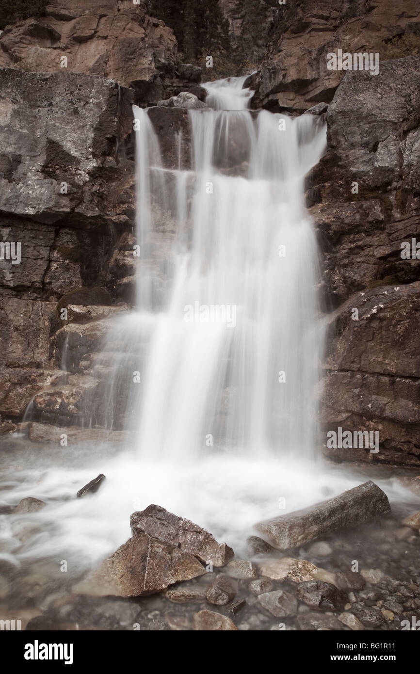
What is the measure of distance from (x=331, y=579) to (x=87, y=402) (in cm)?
539

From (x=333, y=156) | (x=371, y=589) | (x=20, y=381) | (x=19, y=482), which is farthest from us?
(x=333, y=156)

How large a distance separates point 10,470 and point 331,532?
207 inches

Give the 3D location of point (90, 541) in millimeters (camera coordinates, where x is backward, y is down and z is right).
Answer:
(-4766, 2390, -1394)

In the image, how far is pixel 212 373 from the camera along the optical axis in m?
8.00

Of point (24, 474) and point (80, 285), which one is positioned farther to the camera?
point (80, 285)

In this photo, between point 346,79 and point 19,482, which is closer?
point 19,482

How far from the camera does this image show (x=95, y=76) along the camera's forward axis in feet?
36.9

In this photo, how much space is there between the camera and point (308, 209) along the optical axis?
10.2 meters

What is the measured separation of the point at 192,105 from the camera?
14.6m

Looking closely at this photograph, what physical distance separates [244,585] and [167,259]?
27.2 feet

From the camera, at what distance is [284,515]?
518cm

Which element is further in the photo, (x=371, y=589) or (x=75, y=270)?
(x=75, y=270)

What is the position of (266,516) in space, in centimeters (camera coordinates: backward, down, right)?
(-537, 236, 74)

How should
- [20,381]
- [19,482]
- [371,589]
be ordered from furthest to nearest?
[20,381]
[19,482]
[371,589]

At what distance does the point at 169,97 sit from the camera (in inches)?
661

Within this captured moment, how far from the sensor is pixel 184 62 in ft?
68.5

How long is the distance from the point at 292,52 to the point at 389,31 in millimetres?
3511

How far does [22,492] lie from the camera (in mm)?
6125

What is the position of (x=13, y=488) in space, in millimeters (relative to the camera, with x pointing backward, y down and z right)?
(-6258, 2321, -3005)

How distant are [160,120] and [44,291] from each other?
6.52m

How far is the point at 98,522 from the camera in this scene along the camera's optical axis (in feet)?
17.1

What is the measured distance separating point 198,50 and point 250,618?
2606 centimetres
